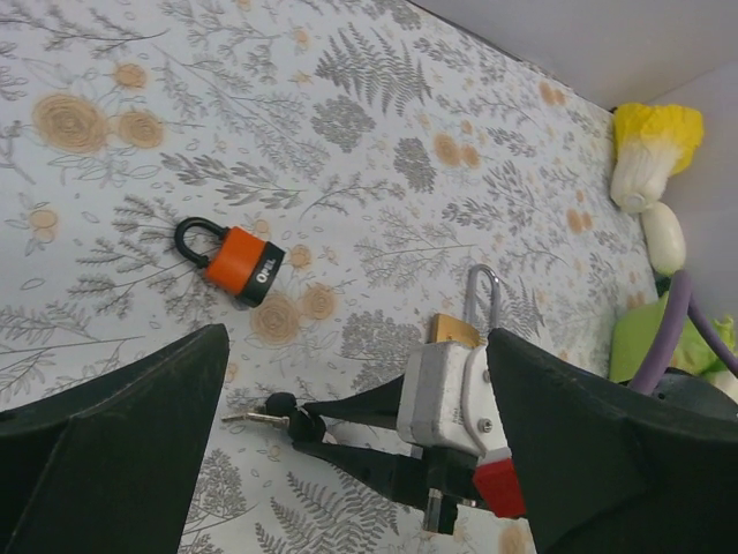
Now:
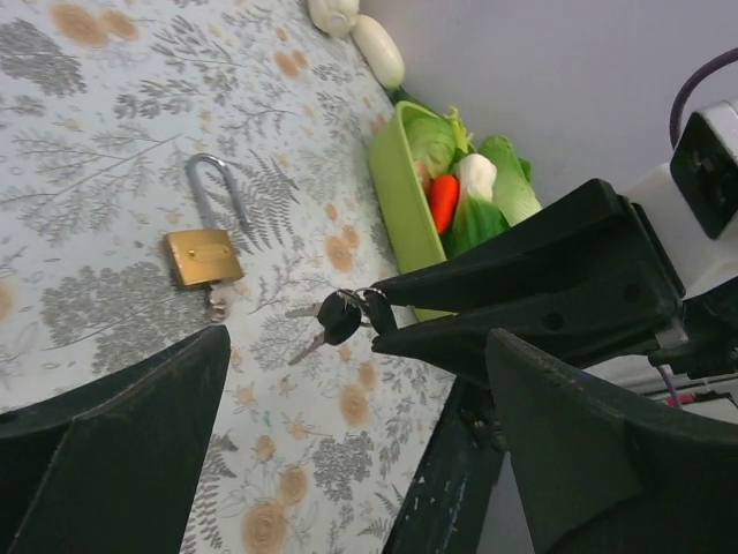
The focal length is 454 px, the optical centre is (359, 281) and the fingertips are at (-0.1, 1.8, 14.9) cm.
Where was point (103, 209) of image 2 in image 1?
[407, 276]
